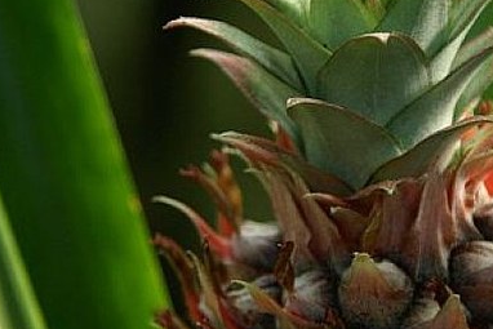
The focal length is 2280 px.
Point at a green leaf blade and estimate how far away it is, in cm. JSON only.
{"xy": [342, 139], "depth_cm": 49.7}
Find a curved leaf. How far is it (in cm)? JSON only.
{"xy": [244, 47], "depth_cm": 50.6}
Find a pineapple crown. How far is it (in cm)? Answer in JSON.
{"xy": [369, 48], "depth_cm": 48.8}
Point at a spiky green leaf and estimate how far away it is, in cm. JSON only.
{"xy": [449, 90], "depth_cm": 50.0}
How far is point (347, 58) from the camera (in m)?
0.492
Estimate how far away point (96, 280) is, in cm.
58.9
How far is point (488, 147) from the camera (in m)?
0.515
